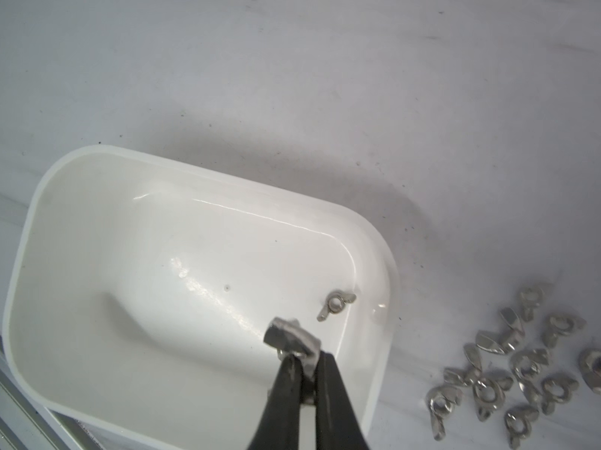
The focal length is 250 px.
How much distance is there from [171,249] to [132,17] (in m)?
0.20

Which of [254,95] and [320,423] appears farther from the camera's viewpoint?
[254,95]

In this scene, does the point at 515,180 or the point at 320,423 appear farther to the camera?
the point at 515,180

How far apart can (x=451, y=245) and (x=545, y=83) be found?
0.15m

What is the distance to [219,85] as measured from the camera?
0.746ft

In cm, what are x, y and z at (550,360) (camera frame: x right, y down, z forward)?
(19.9, 10.1, 19.3)

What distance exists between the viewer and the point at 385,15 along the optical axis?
21.7 cm

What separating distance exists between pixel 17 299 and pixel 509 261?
1.211 feet

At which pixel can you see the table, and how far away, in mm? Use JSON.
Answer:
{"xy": [308, 78], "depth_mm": 220}

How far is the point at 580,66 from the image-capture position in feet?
0.66

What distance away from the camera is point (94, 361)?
0.21m

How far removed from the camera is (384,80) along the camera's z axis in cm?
21.4

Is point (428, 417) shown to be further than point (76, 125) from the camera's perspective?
No

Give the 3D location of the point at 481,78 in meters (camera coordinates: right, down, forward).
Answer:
(0.154, -0.116, 0.207)

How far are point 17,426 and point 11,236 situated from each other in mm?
170

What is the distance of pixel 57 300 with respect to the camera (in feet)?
0.67

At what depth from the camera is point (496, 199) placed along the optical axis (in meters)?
0.20

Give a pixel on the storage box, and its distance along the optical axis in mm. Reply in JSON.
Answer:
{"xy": [113, 253], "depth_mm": 229}

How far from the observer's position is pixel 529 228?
19.8cm

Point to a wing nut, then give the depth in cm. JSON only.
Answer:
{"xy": [292, 336], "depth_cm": 9.4}
